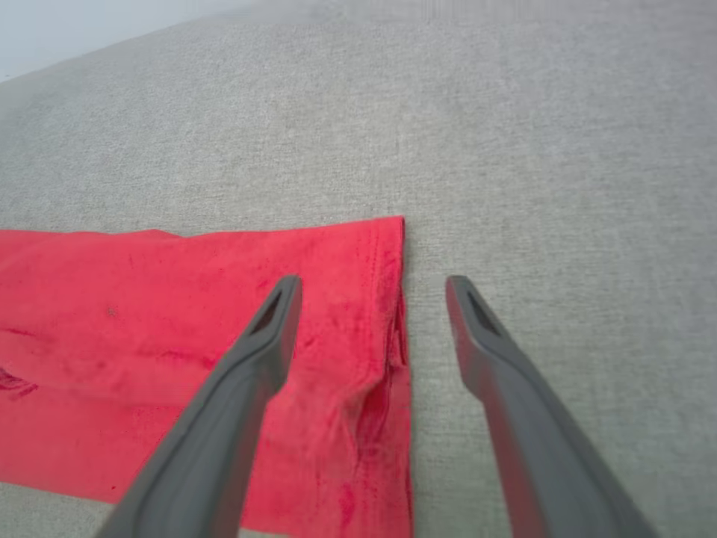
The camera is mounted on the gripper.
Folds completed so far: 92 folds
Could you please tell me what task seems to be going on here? Folding or handling a cloth
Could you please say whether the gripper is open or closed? Open
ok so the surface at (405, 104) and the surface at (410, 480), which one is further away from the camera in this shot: That's the surface at (405, 104).
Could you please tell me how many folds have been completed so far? 92 folds
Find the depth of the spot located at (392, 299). 169 millimeters from the camera.
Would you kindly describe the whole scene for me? A piece of red fabric lies partly folded on a plain grey surface, extending past the left edge of the view. Two dark gripper fingers reach in from the bottom of the picture, one over the fabric and the other just to its right. A pale area is visible in the top left corner.
